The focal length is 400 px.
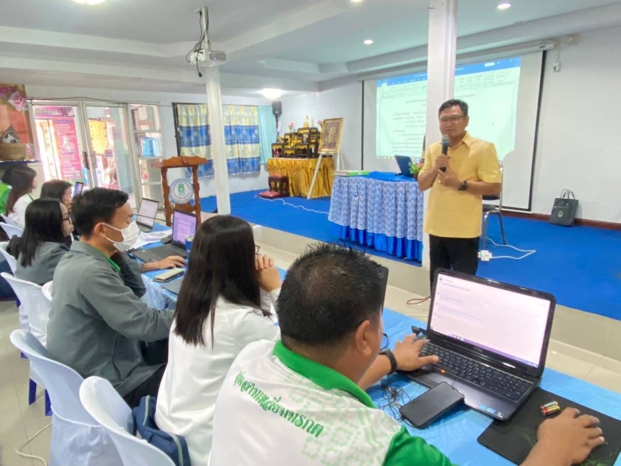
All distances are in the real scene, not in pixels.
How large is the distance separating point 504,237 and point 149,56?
484 centimetres

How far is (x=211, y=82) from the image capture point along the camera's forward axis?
5.29m

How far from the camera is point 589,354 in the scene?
234 cm

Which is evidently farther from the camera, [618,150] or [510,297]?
[618,150]

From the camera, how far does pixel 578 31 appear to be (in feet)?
14.9

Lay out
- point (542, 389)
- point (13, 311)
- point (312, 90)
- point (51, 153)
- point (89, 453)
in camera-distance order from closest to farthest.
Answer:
point (542, 389)
point (89, 453)
point (13, 311)
point (51, 153)
point (312, 90)

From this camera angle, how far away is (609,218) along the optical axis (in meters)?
4.75

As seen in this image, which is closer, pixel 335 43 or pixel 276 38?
pixel 276 38

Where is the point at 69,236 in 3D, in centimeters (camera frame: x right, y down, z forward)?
(-168, 3, 277)

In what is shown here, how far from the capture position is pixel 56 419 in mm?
1304

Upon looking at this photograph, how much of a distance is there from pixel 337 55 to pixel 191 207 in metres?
3.71

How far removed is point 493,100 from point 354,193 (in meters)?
2.67

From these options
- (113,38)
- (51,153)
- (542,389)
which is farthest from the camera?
(51,153)

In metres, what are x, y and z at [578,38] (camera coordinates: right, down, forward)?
(3.14, -2.29, 4.66)

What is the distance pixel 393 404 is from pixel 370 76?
22.6 ft

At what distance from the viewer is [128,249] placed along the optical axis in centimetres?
225

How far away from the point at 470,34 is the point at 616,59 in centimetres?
164

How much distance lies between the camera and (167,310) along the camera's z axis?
63.4 inches

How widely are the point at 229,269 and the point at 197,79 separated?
5.88 meters

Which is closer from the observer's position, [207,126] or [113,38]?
[113,38]

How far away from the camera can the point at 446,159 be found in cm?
218

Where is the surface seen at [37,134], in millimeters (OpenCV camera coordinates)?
(-4170, -1503, 6059)

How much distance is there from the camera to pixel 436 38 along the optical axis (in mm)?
3158
